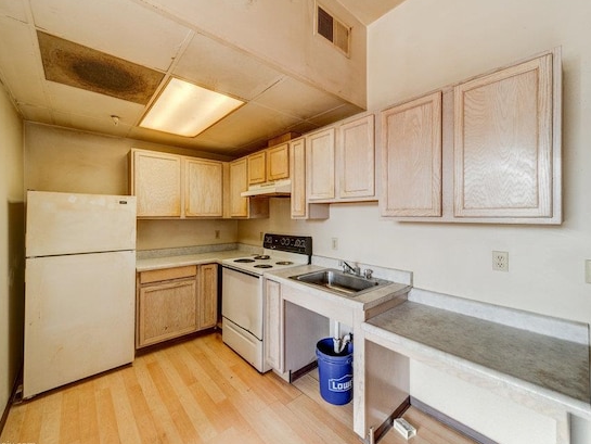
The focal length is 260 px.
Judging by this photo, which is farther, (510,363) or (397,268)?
(397,268)

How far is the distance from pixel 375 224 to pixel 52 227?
2664mm

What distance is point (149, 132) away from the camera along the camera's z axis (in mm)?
2967

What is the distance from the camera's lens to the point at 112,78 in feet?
5.92

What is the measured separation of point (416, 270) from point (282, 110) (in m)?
1.75

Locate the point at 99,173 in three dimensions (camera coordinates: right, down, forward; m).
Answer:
(-2.29, -0.57, 2.98)

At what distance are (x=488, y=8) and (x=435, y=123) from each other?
83 centimetres

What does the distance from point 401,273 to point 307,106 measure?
158 centimetres

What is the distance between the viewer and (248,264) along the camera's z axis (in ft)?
9.18

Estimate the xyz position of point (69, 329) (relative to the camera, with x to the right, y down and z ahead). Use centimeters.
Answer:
(-189, 90, 215)

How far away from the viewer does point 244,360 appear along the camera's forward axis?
2602mm

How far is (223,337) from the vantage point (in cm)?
292

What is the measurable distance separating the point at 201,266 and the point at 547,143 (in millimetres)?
3109

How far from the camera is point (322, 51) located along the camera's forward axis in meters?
1.93

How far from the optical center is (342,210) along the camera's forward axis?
8.28ft

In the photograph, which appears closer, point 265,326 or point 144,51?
point 144,51

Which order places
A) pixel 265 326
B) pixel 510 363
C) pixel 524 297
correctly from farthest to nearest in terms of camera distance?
1. pixel 265 326
2. pixel 524 297
3. pixel 510 363

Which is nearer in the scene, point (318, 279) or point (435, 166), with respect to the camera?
point (435, 166)

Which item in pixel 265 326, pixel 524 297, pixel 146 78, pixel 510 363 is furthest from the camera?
pixel 265 326

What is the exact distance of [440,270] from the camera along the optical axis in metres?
1.81

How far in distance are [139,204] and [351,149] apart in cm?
236

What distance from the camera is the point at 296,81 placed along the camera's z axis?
1.85 metres

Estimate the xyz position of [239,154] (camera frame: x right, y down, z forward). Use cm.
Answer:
(-87, -103, 397)
